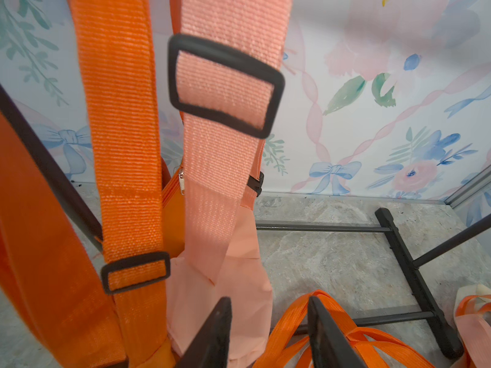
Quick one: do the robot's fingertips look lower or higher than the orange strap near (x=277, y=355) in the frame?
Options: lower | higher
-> higher
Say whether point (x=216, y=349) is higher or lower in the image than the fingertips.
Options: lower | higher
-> lower
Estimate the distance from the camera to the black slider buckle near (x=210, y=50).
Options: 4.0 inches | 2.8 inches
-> 2.8 inches
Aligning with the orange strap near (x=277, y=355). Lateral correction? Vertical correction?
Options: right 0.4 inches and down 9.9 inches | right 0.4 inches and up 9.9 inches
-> right 0.4 inches and down 9.9 inches
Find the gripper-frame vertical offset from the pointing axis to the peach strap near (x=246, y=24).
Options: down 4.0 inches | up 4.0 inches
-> up 4.0 inches
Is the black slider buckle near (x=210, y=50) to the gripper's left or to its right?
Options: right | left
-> left
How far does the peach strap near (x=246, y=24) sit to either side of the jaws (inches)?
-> Left 0.3 inches.
